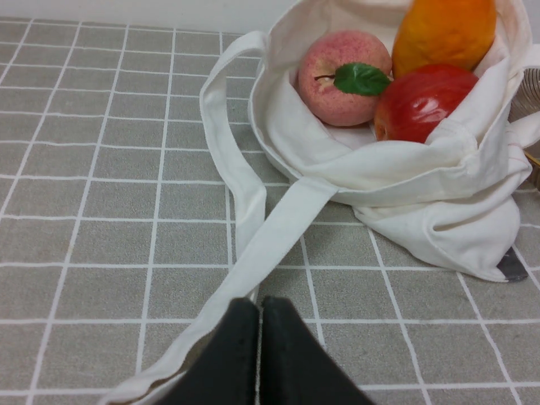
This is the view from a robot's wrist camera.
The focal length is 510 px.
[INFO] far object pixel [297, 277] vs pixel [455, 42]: Pixel [455, 42].
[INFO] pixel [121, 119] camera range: 40 centimeters.
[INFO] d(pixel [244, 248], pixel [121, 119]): 17 centimeters.
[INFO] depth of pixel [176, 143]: 39 centimeters.
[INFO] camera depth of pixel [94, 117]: 40 centimeters.
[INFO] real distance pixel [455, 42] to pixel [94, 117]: 27 centimeters.
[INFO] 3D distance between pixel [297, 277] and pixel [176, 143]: 15 centimeters.
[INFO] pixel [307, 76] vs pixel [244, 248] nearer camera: Pixel [244, 248].
